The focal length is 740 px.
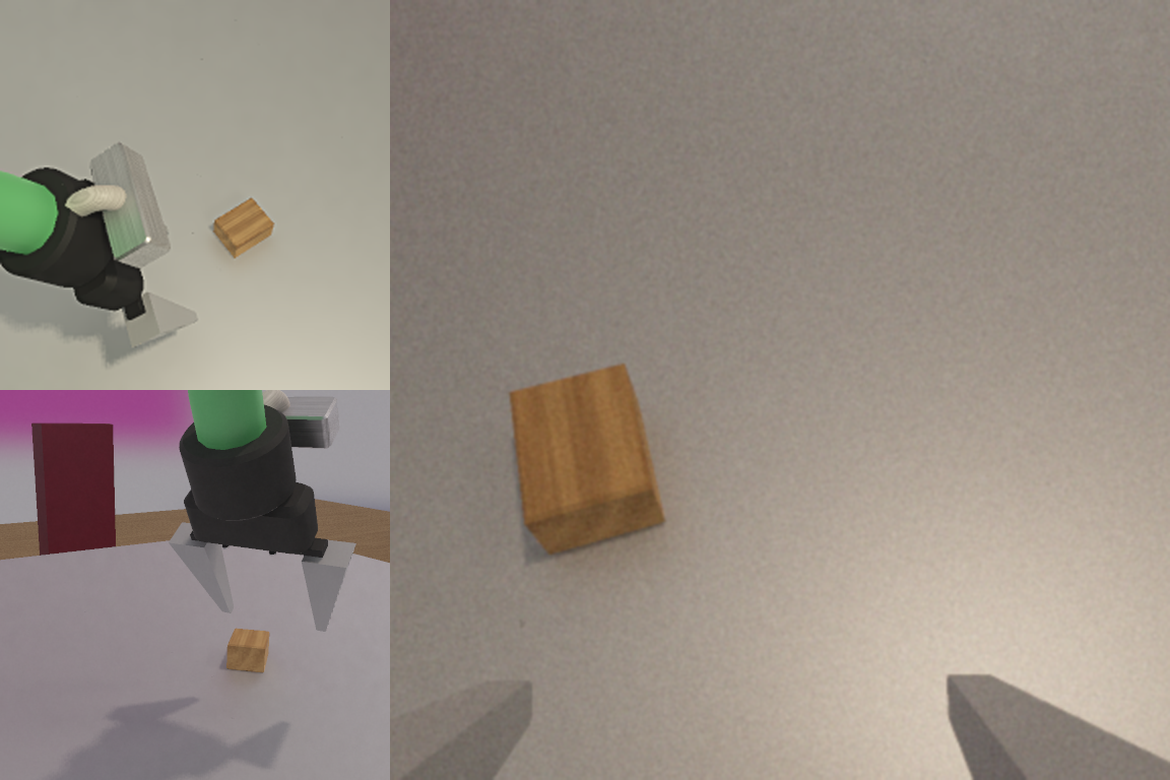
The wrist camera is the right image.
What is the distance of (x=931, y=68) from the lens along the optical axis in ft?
1.154

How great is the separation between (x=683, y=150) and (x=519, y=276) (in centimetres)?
9.1

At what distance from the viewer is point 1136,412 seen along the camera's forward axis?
24.5 cm

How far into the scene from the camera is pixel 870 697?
200mm

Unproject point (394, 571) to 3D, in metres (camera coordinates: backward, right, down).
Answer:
(-0.224, -0.114, 0.054)

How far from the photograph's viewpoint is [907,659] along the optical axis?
20.5 centimetres

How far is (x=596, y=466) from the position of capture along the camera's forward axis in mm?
212

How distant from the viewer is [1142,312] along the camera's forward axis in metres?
0.269

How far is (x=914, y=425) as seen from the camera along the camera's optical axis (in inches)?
9.67

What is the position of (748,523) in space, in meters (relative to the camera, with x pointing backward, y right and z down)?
(-0.229, -0.010, 0.041)

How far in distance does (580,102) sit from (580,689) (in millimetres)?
258

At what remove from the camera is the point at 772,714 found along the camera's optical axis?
19.9 centimetres

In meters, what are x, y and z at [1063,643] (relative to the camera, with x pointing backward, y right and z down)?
(-0.206, 0.080, 0.071)

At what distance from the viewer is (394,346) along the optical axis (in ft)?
0.887

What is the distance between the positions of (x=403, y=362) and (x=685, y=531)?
0.402 ft
